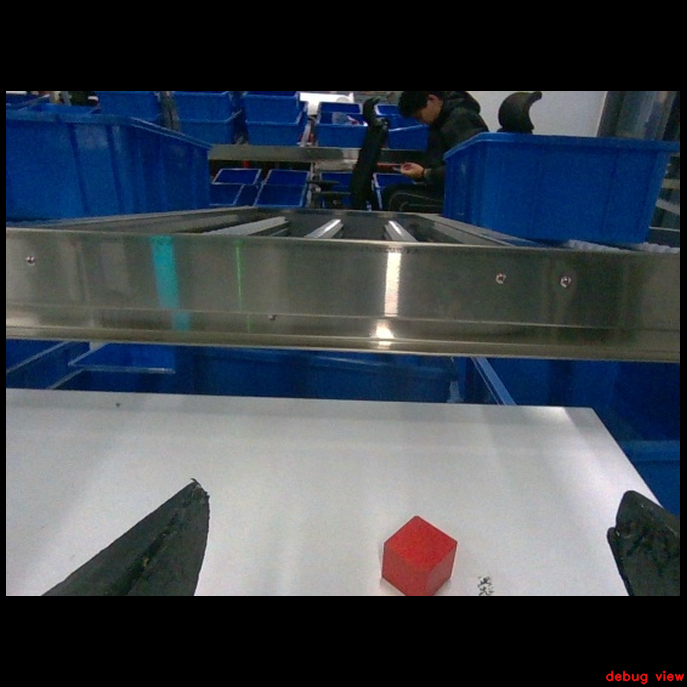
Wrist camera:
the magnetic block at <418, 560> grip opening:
5 centimeters.
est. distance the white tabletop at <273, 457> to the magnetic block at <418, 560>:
19 centimeters.
